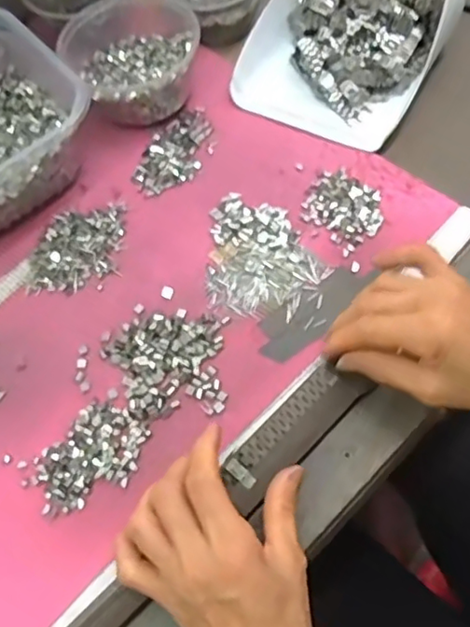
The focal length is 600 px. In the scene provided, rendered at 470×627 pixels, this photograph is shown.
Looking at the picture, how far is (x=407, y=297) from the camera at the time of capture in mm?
351

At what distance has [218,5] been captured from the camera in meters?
0.544

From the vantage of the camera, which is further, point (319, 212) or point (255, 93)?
point (255, 93)

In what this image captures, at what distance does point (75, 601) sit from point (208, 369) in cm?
16.3

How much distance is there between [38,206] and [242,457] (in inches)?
10.64

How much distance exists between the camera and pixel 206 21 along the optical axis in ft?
1.834

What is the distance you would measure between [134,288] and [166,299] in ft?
0.089

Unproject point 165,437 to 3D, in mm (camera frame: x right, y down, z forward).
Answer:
(-45, 81, 397)

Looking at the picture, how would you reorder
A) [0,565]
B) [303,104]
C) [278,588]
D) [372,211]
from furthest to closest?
[303,104], [372,211], [0,565], [278,588]

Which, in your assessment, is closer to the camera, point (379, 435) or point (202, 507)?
point (202, 507)

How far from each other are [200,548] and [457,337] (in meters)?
0.179

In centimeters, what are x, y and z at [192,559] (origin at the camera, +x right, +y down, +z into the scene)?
(-2.2, 13.0, 31.8)

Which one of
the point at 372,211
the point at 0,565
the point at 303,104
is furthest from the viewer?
the point at 303,104

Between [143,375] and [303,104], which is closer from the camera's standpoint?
[143,375]

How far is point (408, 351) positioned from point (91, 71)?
374 mm

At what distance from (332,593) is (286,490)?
9.32 inches

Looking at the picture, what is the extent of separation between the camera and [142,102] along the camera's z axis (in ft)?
1.612

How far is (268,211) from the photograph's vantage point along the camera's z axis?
1.535ft

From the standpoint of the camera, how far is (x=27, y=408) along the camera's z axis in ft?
1.368

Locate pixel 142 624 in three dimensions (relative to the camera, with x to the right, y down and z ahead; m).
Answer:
(-0.054, 0.181, 0.350)

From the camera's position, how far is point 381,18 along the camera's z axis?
51.0cm

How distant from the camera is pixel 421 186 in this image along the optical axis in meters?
0.465

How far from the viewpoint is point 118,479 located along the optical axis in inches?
15.23
